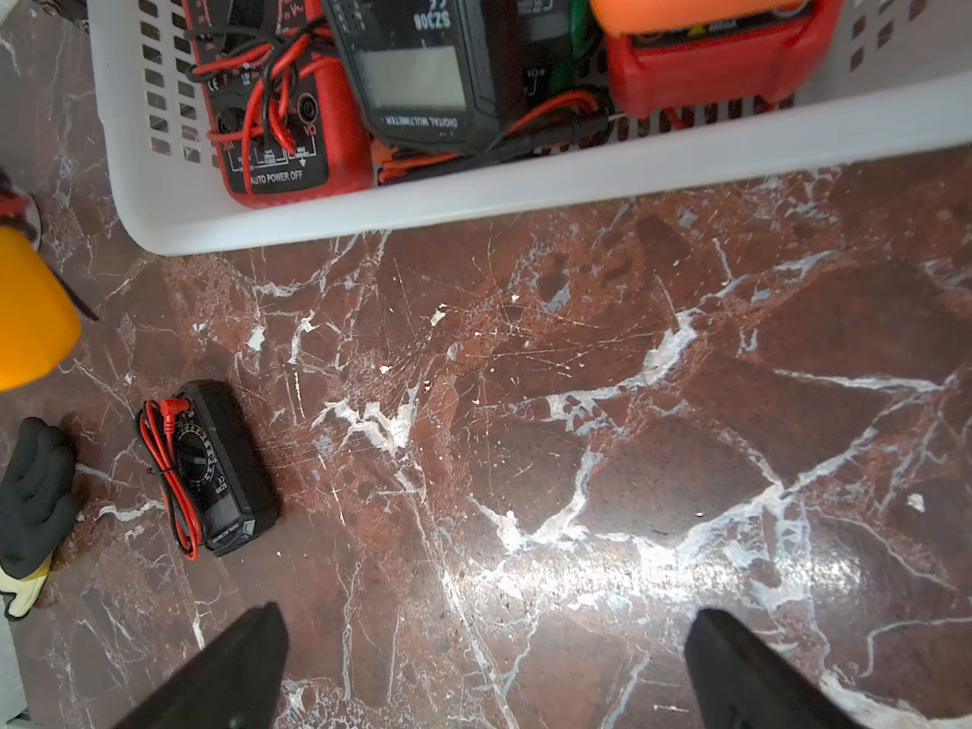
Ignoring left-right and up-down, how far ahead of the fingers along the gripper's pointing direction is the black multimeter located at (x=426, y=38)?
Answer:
10.6 centimeters
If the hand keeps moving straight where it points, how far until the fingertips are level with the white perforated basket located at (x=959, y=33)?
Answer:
8.1 centimeters
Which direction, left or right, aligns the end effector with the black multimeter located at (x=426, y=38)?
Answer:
left
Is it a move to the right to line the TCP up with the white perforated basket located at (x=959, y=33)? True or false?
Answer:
true
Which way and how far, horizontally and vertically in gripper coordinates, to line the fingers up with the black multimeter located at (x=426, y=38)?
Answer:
left: 1.9 centimeters, up: 11.5 centimeters
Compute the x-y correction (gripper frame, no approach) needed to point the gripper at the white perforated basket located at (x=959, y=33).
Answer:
right: 12.6 centimeters, up: 11.2 centimeters
